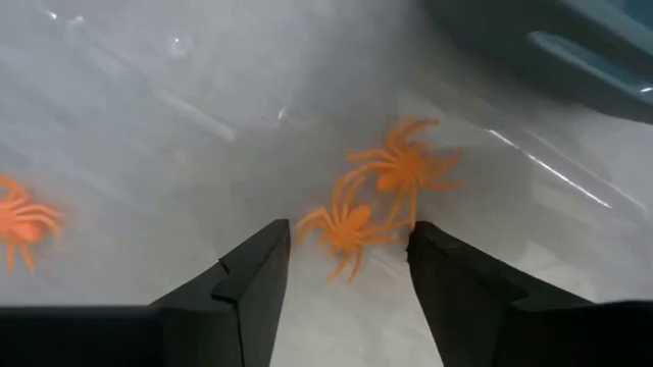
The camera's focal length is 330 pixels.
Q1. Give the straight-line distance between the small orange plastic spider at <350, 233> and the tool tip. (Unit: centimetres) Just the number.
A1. 0.3

